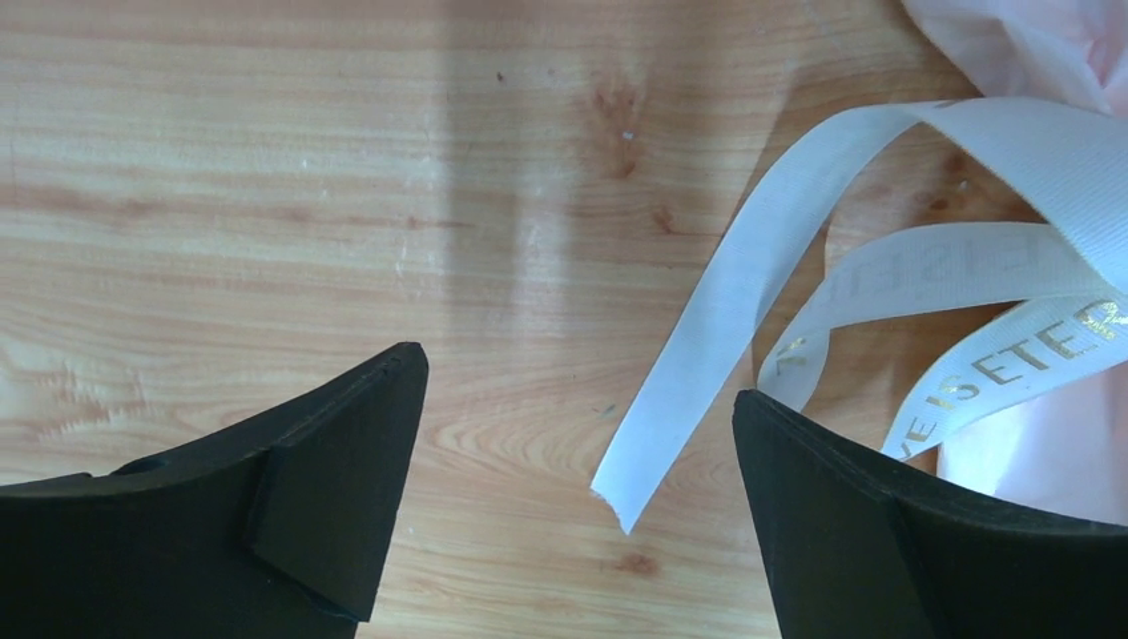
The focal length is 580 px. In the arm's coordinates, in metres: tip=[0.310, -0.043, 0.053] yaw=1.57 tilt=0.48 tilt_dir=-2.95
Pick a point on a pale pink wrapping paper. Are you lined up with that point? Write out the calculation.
Pale pink wrapping paper: pixel (1039, 455)
Where the gripper would land: (586, 333)
Offset right in the image ≈ 0.127 m
Offset up in the image ≈ -0.016 m
Image right, in the arm's axes = (cos(yaw), sin(yaw)) = (cos(1.57), sin(1.57)) = (0.001, 1.000)
Image up, in the arm's axes = (-sin(yaw), cos(yaw)) = (-1.000, 0.001)
Move = offset right × image right + offset up × image up = 0.127 × (0.001, 1.000) + (-0.016) × (-1.000, 0.001) = (0.016, 0.127) m
Goal = tip + move = (0.310, -0.043) + (0.016, 0.127) = (0.326, 0.084) m
Distance to move = √(0.016² + 0.127²) = 0.128 m
Lined up (within 0.02 m)? 0.128 ≥ 0.02, so no
